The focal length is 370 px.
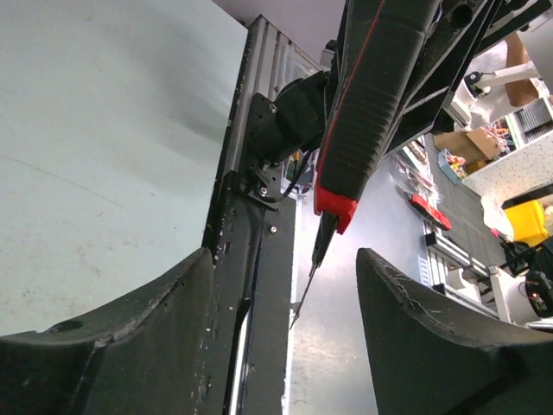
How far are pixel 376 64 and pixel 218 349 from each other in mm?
365

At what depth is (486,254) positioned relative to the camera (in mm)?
3476

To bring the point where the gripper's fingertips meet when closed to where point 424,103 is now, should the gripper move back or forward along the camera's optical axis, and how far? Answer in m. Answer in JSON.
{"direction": "forward", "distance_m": 0.040}

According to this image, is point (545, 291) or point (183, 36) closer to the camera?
point (183, 36)

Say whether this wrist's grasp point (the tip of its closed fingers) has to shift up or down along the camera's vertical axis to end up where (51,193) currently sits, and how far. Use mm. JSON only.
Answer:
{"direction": "up", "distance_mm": 31}

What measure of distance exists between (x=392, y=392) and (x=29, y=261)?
1.096 feet

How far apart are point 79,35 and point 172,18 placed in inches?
6.30

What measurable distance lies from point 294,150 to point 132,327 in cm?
46.7

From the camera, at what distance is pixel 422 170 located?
3.007ft

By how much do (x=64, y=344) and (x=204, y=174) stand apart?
444mm

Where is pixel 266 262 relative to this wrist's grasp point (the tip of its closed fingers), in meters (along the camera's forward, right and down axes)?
(0.339, -0.016, 0.054)

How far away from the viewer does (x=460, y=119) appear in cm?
138.3

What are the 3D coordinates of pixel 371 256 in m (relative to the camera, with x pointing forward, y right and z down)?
(0.123, 0.032, 0.016)

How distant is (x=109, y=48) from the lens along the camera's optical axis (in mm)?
462

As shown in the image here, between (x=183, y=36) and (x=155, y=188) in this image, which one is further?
(x=183, y=36)

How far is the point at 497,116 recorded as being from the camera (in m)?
1.554

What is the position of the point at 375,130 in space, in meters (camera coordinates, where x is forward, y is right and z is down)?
(0.107, 0.029, -0.022)

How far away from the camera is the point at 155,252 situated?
401 millimetres

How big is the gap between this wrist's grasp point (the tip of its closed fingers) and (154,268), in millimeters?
279

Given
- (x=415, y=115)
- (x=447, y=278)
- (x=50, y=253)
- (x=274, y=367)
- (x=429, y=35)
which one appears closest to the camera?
(x=429, y=35)

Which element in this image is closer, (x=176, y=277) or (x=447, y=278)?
(x=176, y=277)

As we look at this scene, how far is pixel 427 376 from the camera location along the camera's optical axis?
0.067 metres

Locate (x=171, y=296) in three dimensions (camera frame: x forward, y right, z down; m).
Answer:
(0.093, -0.026, 0.022)

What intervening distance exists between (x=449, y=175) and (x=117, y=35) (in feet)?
11.815

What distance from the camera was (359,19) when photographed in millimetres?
157

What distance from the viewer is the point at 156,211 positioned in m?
0.419

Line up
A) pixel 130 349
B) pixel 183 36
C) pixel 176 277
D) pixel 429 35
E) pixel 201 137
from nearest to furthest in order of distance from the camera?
pixel 130 349 < pixel 176 277 < pixel 429 35 < pixel 201 137 < pixel 183 36
